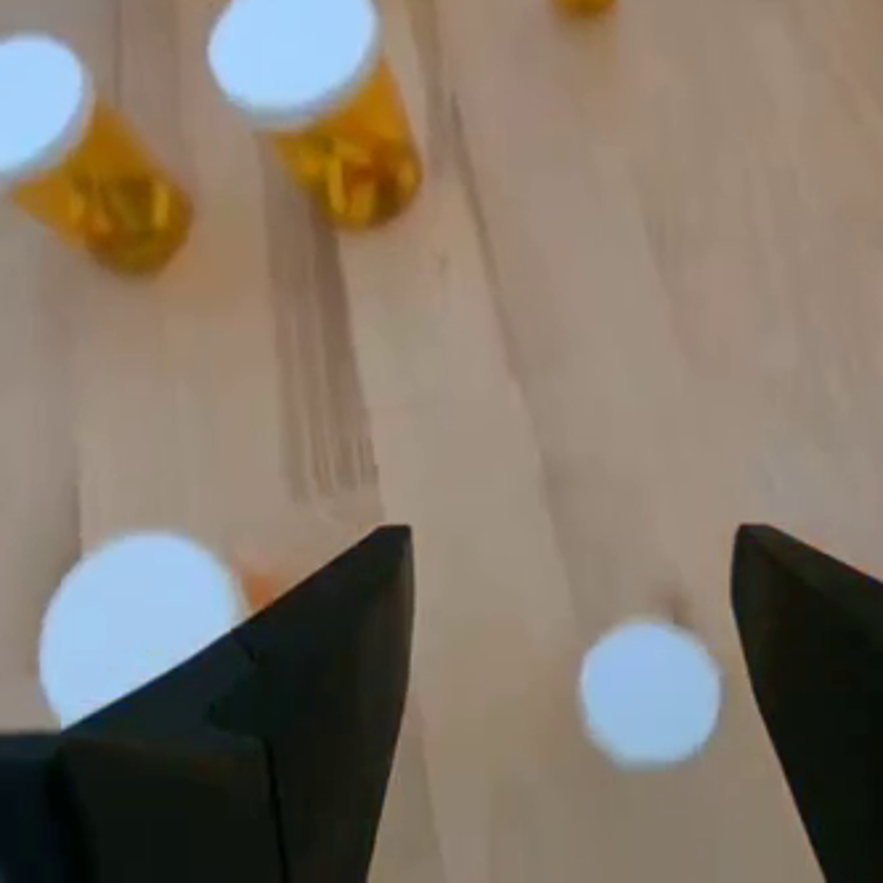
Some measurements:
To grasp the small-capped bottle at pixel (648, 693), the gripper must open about 1 inch.
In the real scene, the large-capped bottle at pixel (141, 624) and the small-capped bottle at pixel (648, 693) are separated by 4 inches, point to point.
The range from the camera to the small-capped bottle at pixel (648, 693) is 7 inches.
